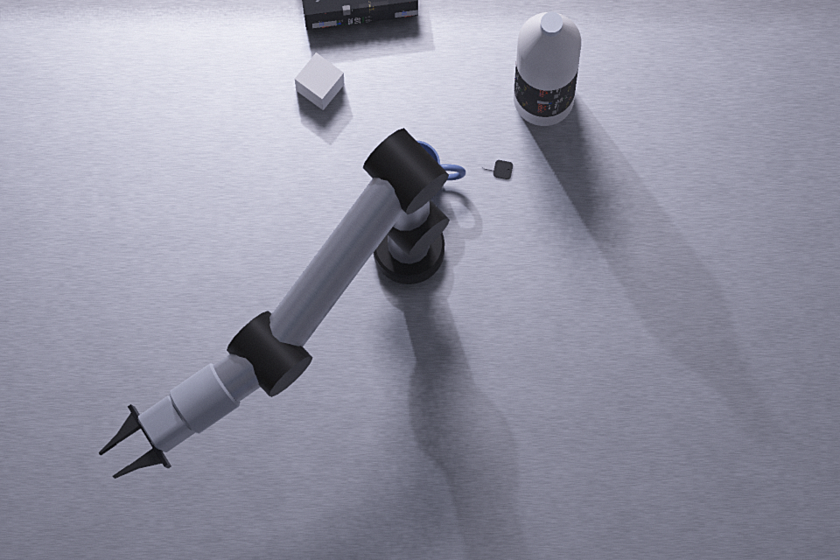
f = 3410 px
the cube at (319, 81) depth value = 4.88 meters
depth reading for the bottle at (546, 68) = 4.68 meters
the point at (274, 388) z-depth = 4.49 meters
camera range to the key at (500, 169) = 4.89 meters
viewer distance to the point at (311, 90) = 4.87 meters
